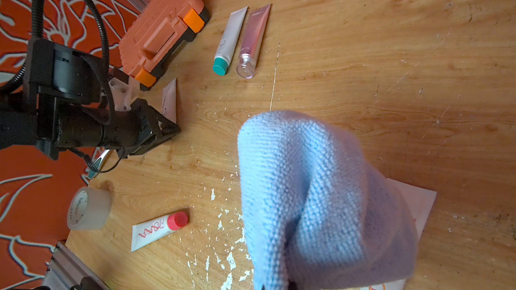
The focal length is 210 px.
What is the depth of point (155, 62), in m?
0.529
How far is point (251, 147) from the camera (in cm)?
9.1
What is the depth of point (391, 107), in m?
0.276
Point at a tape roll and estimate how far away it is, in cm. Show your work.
Position in the image: (89, 208)
Endpoints: (69, 206), (109, 214)
Apparent size = √((109 - 69)² + (214 - 206)²) = 41 px
Real size ≈ 9.9 cm
Depth = focal length × real size / apparent size = 210 × 9.9 / 41 = 50.7 cm
